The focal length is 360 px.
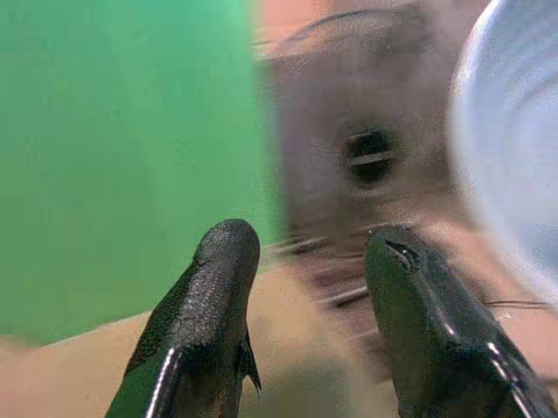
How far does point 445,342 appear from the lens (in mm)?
59

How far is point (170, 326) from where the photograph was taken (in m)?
0.061

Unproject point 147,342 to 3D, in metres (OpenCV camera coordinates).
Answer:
(-0.022, 0.023, 0.061)

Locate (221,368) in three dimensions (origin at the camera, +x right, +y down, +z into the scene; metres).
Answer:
(-0.010, 0.028, 0.064)

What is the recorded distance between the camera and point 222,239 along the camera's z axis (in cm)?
8.5

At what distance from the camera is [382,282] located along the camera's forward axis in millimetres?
84

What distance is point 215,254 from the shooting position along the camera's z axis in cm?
7.8

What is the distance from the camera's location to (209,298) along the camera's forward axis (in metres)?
0.066

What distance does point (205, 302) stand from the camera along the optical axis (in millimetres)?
65

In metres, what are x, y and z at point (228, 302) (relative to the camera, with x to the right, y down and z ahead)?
(-0.009, 0.017, 0.067)

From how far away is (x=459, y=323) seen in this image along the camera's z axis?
0.060 metres

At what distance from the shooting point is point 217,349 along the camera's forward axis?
0.200 ft
